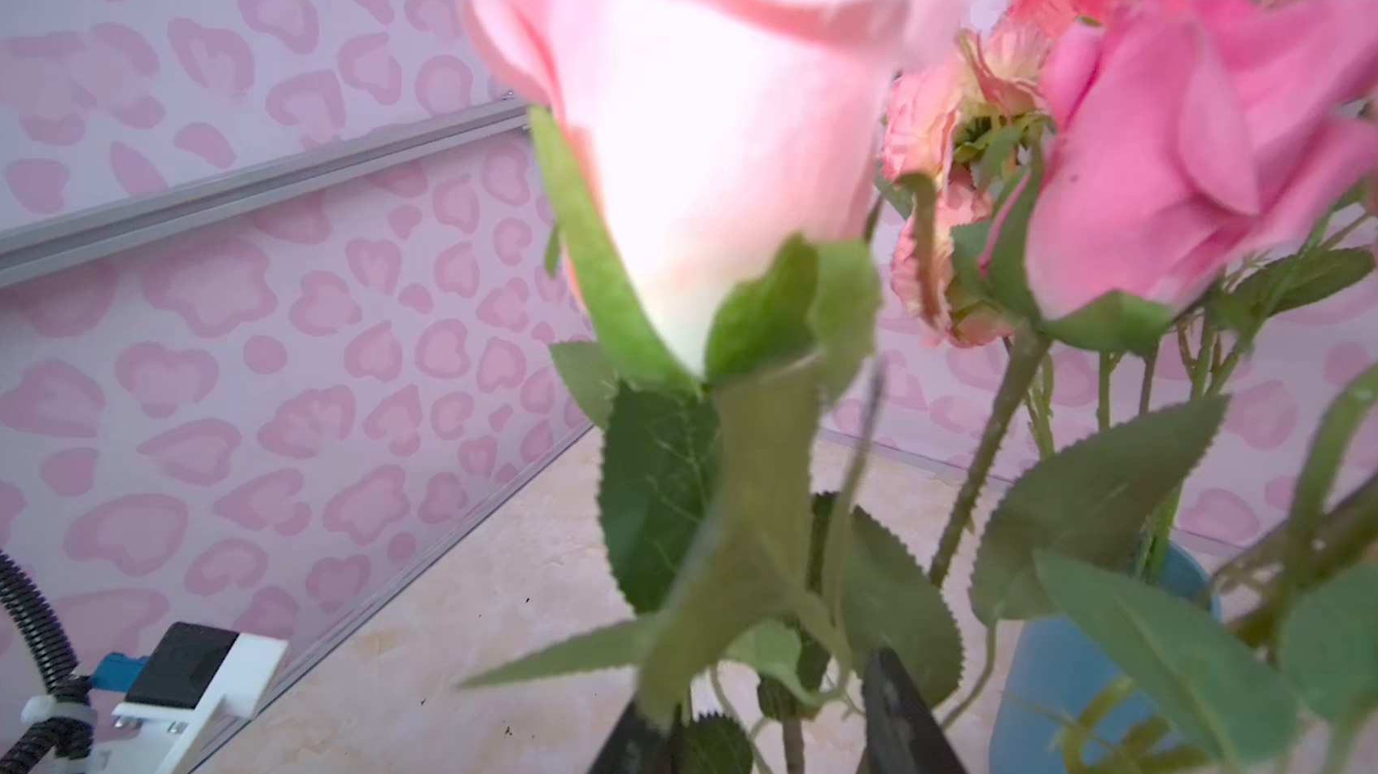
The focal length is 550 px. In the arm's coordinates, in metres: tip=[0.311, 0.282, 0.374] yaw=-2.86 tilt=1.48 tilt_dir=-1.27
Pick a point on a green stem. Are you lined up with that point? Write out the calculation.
Green stem: pixel (1027, 338)
Going straight down, the gripper lands at: (763, 682)
Offset right in the picture: about 0.063 m
Offset up in the picture: about 0.053 m
Picture right, in the arm's axes = (cos(yaw), sin(yaw)) = (cos(-2.86), sin(-2.86)) = (-0.961, -0.278)
Picture up, in the arm's axes = (-sin(yaw), cos(yaw)) = (0.278, -0.961)
Move = offset right * picture right + offset up * picture up = 0.063 * (-0.961, -0.278) + 0.053 * (0.278, -0.961) = (-0.046, -0.068) m
New position = tip + move = (0.311, 0.282) + (-0.046, -0.068) = (0.265, 0.214) m
Length of the move = sqrt((-0.046)^2 + (-0.068)^2) = 0.082 m
Lined up (within 0.02 m)? 0.082 >= 0.02, so no
